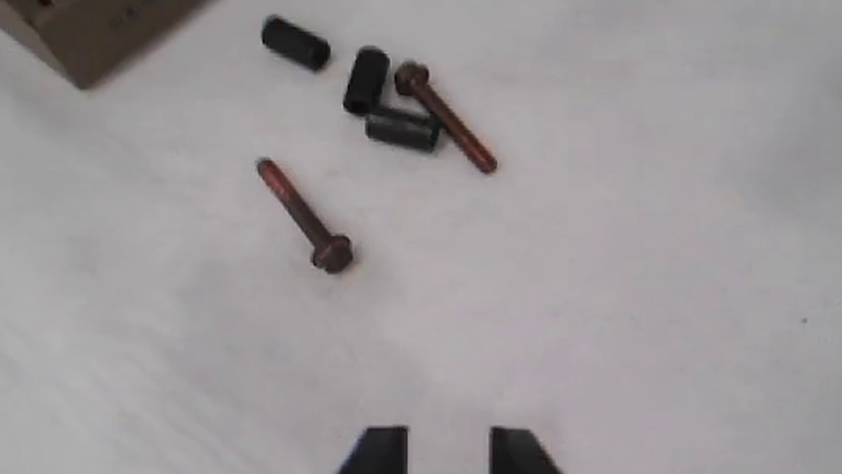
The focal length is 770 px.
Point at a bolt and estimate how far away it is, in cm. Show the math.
Position in the image: (413, 74)
Endpoints: (400, 67), (496, 164)
Span in pixels = √((496 - 400)² + (164 - 67)²) = 136 px
True span ≈ 7.2 cm
Depth = focal length × true span / span in pixels = 770 × 7.2 / 136 = 40.8 cm
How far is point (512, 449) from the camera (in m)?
0.106
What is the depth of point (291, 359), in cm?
34.4
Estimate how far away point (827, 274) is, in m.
0.351
